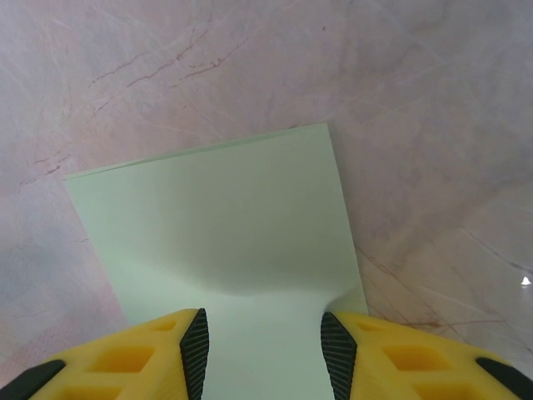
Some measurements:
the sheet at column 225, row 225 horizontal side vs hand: Left.
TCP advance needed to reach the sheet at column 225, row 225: 12 millimeters.
